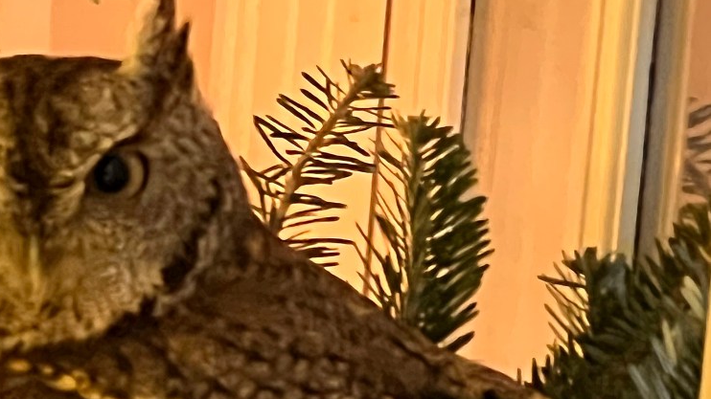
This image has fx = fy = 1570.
The green fir sprig @ 428,231 less wide than 6 cm? Reply YES or NO. YES
In this picture, how far from the camera is the green fir sprig @ 428,231? Answer in cm. 37.0 cm
